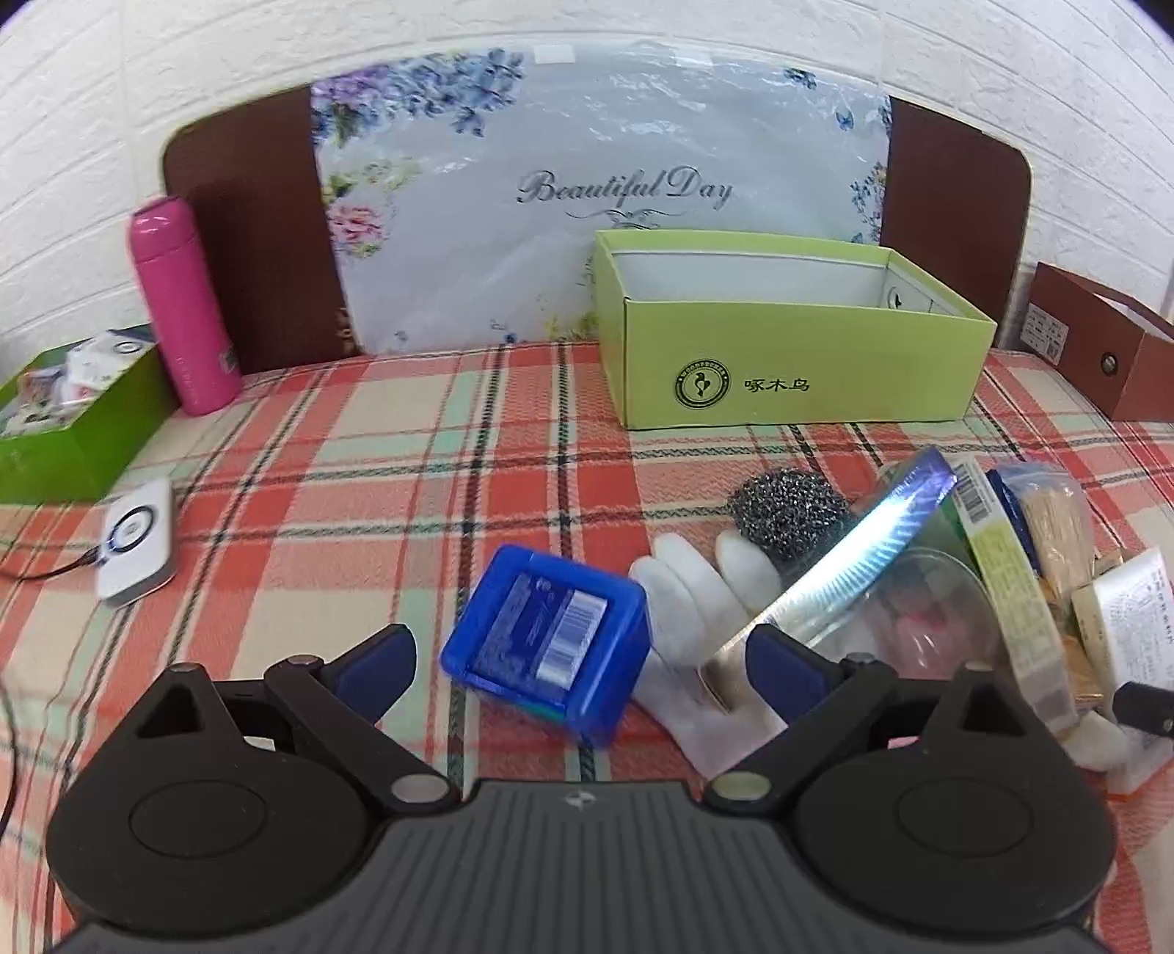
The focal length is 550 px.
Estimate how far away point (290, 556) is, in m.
0.269
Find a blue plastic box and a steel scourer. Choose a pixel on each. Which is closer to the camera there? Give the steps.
Blue plastic box: pixel (547, 635), depth ≈ 17.2 cm
Steel scourer: pixel (789, 514), depth ≈ 24.1 cm
Comparison: 17.2 < 24.1
Closer: blue plastic box
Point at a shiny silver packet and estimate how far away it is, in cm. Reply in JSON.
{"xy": [844, 558], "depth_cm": 18.8}
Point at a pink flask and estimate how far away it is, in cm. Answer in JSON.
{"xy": [180, 309], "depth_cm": 34.6}
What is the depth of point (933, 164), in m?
0.365
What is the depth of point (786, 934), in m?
0.036
